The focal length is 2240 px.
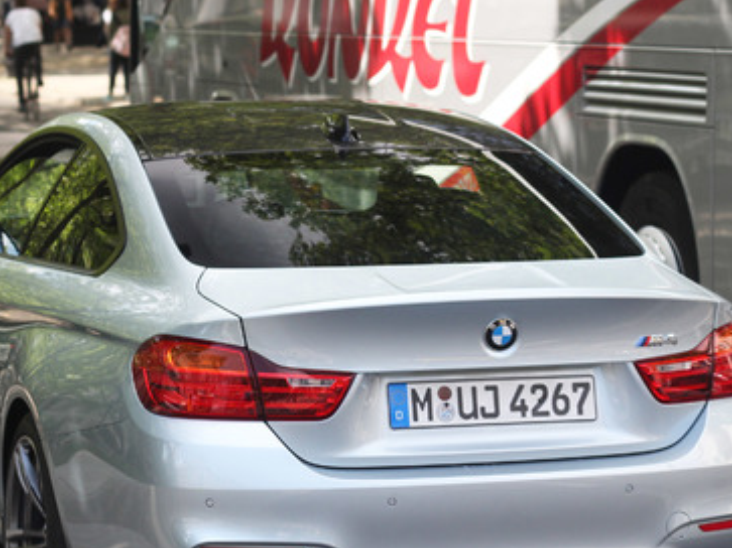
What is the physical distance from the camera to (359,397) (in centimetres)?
498

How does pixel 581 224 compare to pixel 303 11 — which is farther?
pixel 303 11

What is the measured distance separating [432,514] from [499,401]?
12.2 inches

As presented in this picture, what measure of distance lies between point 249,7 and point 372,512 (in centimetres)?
1049

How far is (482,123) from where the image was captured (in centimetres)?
656

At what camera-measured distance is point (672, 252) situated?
269 inches

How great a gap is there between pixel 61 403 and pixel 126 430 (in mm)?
388

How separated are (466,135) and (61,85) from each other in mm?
35331

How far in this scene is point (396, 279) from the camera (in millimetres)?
5200

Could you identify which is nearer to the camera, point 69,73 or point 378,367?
point 378,367

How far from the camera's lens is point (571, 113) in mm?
10397

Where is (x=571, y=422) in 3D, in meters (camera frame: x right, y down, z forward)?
(0.47, 0.34, 5.12)

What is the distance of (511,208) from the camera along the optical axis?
230 inches

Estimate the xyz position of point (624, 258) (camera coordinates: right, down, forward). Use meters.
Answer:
(0.64, -0.04, 5.58)

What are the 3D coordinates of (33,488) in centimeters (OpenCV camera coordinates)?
(-84, 55, 569)

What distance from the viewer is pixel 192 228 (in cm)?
549

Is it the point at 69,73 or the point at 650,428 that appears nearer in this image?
the point at 650,428

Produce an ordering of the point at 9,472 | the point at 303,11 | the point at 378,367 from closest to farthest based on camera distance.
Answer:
the point at 378,367
the point at 9,472
the point at 303,11

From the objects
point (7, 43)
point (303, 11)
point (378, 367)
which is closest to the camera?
point (378, 367)

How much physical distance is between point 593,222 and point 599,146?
434 cm

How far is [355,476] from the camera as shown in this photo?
16.3ft

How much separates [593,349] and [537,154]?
4.30 ft

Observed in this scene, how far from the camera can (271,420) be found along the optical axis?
4966 millimetres
